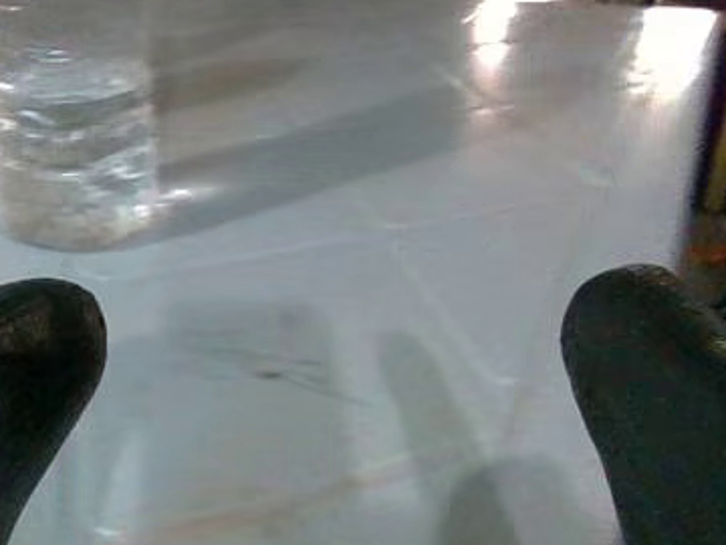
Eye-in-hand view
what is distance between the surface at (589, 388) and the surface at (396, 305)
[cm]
Roughly 12.6 cm.
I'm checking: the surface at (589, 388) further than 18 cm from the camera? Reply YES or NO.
NO.
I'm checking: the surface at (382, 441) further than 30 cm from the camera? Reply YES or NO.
NO.
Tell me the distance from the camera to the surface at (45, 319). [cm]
Roughly 8.7 cm.
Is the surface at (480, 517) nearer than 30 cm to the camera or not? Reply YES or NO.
YES.
